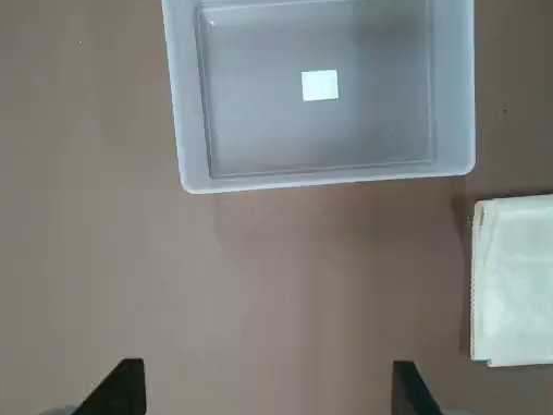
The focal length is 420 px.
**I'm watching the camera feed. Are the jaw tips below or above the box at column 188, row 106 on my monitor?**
below

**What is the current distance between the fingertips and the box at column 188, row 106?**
~40.1 centimetres

